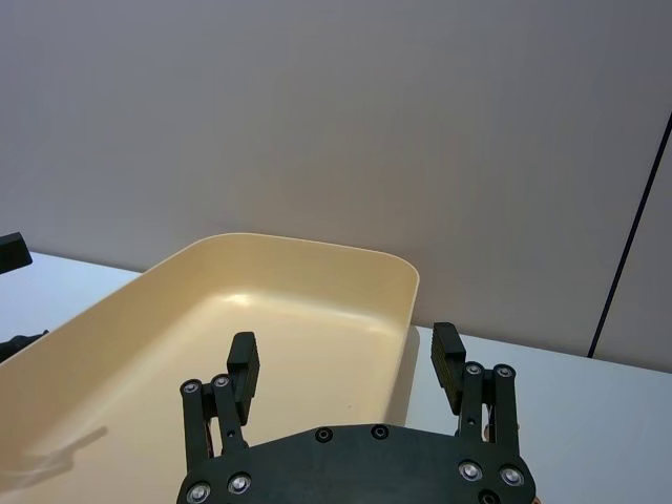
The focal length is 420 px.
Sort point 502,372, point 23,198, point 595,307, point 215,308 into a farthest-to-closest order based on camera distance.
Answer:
point 23,198, point 215,308, point 595,307, point 502,372

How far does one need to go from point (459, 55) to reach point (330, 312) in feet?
0.91

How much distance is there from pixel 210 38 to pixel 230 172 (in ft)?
0.42

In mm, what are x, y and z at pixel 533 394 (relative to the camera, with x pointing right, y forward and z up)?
(179, 368, -127)

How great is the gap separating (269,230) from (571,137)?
30.5 cm

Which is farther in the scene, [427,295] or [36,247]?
[36,247]

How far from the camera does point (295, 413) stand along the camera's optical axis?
339 millimetres

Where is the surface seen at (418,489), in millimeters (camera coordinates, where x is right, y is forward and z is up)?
(21, 100, -58)

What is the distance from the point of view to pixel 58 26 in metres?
0.42

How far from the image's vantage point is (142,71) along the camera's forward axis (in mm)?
418

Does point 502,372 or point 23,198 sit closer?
point 502,372

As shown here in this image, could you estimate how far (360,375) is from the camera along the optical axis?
0.37 meters

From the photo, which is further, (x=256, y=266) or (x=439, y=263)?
(x=256, y=266)

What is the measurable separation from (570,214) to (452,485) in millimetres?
340

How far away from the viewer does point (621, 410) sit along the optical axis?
13.94 inches

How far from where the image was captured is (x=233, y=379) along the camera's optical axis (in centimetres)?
15.8

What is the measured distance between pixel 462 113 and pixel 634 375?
0.964 ft

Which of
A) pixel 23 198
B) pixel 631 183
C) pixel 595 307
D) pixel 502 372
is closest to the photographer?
pixel 502 372

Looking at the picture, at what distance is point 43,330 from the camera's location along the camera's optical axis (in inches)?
17.17

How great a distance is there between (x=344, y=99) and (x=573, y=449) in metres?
0.35

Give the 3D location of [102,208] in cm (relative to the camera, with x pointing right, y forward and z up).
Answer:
(-29.0, 51.5, 5.5)

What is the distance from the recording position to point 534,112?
1.127 feet

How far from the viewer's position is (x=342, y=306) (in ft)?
1.48
